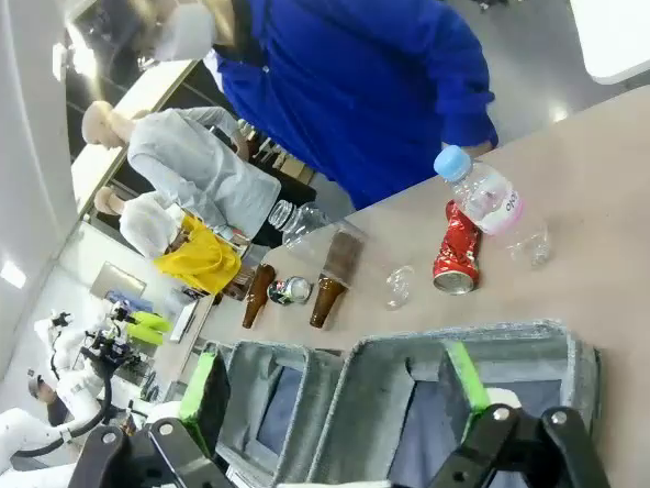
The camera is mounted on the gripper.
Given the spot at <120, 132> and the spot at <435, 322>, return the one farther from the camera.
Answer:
My answer is the spot at <120, 132>.
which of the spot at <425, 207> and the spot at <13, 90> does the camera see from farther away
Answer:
The spot at <13, 90>.
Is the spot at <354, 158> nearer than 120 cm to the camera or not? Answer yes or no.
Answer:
Yes
